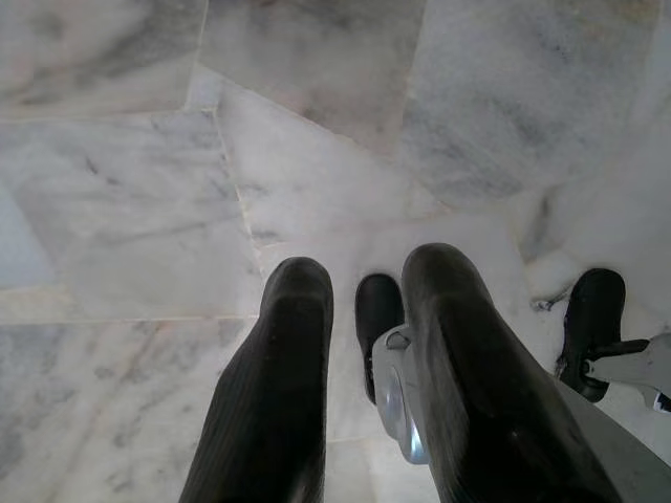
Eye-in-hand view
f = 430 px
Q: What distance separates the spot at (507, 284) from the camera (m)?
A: 0.631 metres.
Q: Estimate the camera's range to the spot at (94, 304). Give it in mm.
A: 671 millimetres.
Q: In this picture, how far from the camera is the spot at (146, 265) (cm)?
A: 66.0 centimetres.
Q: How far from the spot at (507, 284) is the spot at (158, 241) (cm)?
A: 53.4 centimetres.
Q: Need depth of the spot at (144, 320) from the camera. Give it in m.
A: 0.668 metres.
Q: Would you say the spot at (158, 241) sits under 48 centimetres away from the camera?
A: No.
